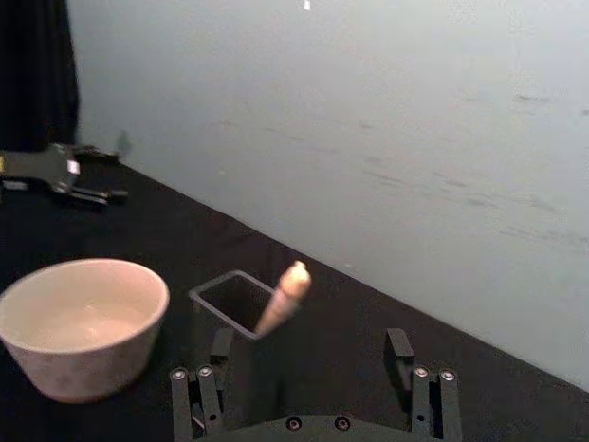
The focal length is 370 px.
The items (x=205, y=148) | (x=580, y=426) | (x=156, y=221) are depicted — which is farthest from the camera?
(x=205, y=148)

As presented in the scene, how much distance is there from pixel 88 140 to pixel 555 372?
1068mm

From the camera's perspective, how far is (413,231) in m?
0.49

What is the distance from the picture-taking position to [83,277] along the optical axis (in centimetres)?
36.5

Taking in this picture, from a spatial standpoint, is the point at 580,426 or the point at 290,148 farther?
the point at 290,148

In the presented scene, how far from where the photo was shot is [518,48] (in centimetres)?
38.1

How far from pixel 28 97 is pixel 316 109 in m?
0.77

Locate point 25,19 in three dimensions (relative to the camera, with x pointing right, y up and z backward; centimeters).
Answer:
(-60.7, 45.5, -83.4)

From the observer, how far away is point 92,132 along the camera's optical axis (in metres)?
0.94

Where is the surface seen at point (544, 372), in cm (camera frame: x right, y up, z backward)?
(28.7, -17.3, -42.4)

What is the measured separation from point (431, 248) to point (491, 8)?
0.908ft

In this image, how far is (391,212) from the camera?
50.8 centimetres

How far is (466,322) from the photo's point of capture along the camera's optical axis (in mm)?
480

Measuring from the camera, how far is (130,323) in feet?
1.22

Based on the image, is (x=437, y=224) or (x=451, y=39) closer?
(x=451, y=39)

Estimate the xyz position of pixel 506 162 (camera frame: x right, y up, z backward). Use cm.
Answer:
(23.4, 6.5, -41.1)

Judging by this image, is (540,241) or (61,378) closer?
(61,378)

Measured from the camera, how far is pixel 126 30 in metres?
0.76

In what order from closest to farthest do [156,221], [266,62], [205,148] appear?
[266,62]
[156,221]
[205,148]

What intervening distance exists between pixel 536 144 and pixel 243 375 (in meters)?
0.37

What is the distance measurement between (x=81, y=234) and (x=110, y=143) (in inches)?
16.76

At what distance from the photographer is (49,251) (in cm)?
49.7

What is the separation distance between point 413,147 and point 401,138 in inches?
0.76
